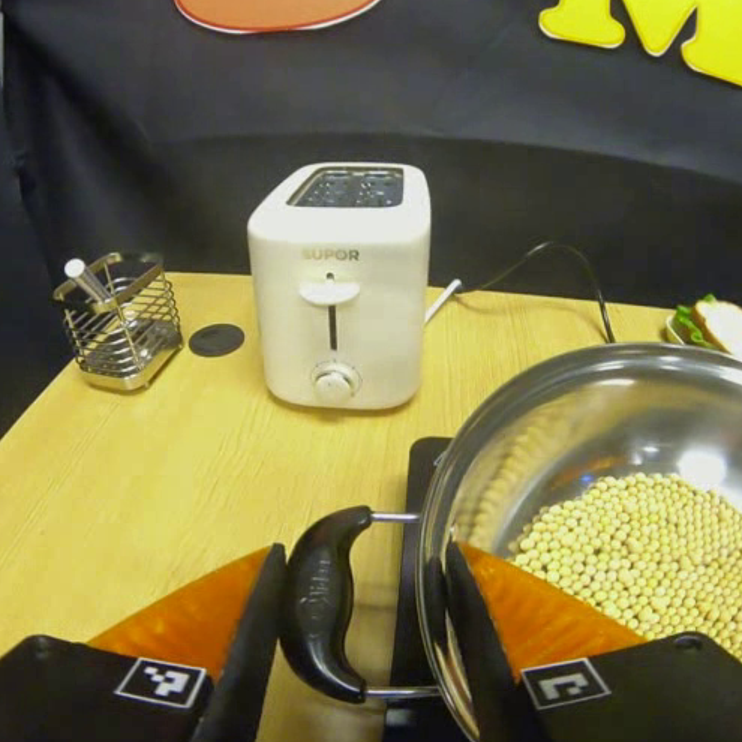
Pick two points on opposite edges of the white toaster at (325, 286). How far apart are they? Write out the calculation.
Physical span ~ 11.0 cm
Endpoints: (254, 286), (426, 286)
Apparent span = 426 - 254 = 172 px
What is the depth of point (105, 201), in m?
0.542
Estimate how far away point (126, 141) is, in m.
0.493
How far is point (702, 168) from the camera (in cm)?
47.4
